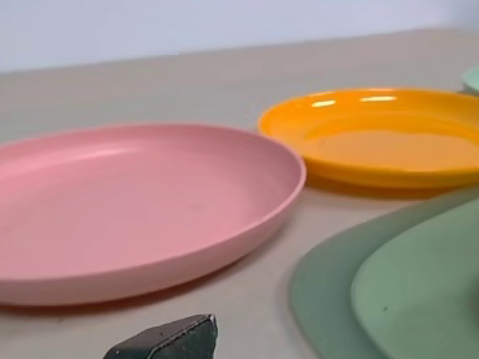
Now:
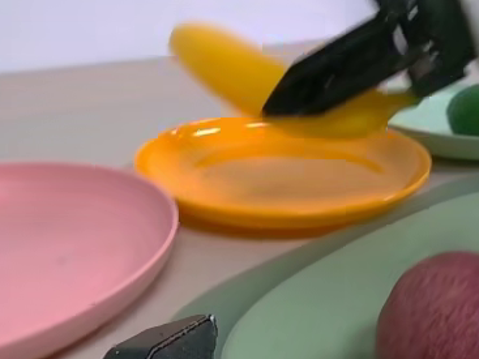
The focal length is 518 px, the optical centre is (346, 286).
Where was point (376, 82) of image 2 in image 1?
moved
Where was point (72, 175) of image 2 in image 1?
[204, 135]
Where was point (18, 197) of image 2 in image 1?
[155, 156]
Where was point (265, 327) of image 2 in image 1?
[391, 268]
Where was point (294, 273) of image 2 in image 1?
[414, 226]
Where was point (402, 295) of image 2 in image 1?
out of view
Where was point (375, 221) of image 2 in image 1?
out of view
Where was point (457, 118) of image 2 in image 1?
out of view
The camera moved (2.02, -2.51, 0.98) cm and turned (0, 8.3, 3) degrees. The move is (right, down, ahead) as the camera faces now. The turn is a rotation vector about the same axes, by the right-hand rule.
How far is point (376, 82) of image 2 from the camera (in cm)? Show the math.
Same point in image 1: it moved, so can't triangulate
Depth by eye ≈ 26.7 cm
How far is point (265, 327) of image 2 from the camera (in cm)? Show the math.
Same point in image 1: (391, 268)
Lens distortion: small
With the camera's turn undone = (391, 268) rotated by (0, -8.3, -3) degrees = (315, 268)
Shift in y = 268 − 327 = -59 px
Pixels from centre = 268 − 286 = -18 px
Depth = (focal length × move down − pixels from centre × move ahead) / shift = (518 × (-2.51) − (-18) × 0.98) / (-59) = (-1300.18 − (-17.64)) / (-59) = -1282.54 / (-59) = 21.7 cm
